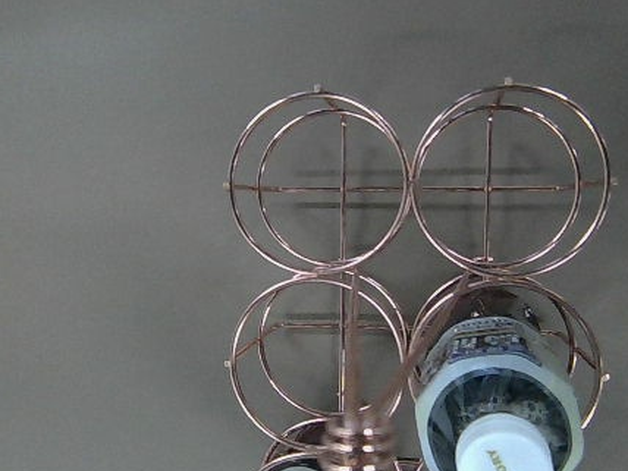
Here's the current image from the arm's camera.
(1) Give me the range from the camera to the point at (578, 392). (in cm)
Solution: 41.8 cm, roughly.
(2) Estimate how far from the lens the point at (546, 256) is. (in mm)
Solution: I'd say 425 mm.
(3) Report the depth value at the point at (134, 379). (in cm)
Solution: I'd say 45.8 cm.
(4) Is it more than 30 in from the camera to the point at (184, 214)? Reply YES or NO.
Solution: NO.
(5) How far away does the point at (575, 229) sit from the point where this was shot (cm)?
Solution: Roughly 42.2 cm.
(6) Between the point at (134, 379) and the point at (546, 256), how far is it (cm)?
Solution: About 28.1 cm.
